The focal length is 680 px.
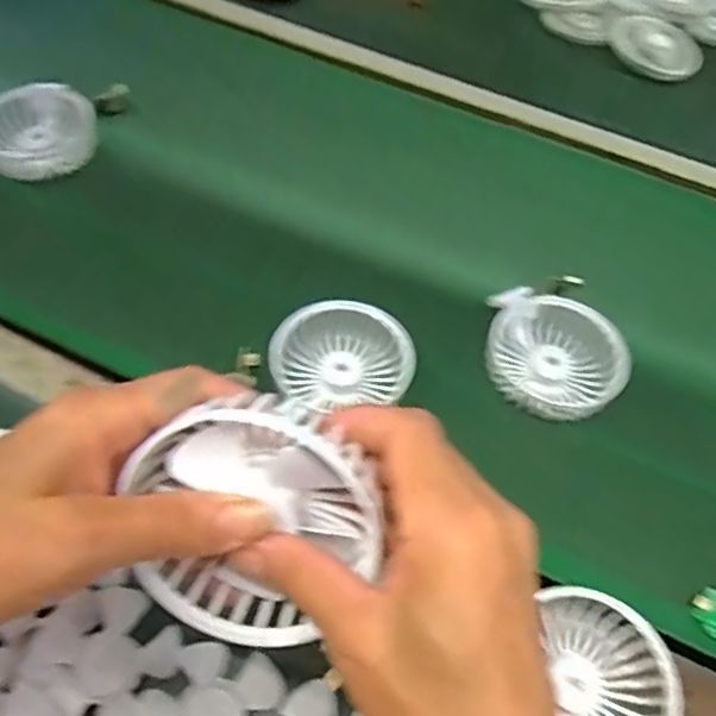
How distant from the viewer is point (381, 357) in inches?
18.84

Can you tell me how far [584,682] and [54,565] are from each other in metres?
0.28

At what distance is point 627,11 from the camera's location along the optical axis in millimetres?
700

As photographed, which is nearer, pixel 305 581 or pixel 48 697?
pixel 305 581

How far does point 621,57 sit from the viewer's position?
26.35 inches

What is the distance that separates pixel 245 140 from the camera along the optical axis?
2.372 ft

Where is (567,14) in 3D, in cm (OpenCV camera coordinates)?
(21.5, -35.2, 69.8)

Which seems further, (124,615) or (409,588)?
(124,615)

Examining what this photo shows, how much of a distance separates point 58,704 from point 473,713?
0.24 meters

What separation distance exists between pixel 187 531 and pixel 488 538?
9.6 cm

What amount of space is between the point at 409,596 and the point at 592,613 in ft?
0.76

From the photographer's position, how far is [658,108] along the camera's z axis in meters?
0.65

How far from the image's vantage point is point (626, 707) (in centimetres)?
35.3

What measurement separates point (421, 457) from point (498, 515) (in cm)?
2.9

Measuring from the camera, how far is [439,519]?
19.5cm

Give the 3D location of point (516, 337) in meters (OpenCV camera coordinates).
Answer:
(0.115, -0.015, 0.494)

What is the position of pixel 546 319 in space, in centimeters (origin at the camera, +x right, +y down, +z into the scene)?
(13.8, -2.8, 49.9)

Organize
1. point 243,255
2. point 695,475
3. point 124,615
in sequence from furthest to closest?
point 243,255
point 695,475
point 124,615

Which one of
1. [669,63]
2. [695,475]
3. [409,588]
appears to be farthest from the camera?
[669,63]

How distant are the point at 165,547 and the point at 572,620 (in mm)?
257

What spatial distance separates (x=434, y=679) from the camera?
0.18m

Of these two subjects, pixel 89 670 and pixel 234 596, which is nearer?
pixel 234 596

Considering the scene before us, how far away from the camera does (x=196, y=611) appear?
0.815 ft
